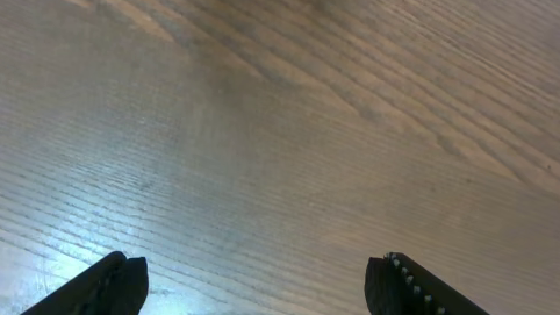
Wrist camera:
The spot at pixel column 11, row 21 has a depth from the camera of 24 centimeters.
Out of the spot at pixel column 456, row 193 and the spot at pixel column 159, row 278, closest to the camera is the spot at pixel column 159, row 278.
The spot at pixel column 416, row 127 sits 34 centimeters from the camera.
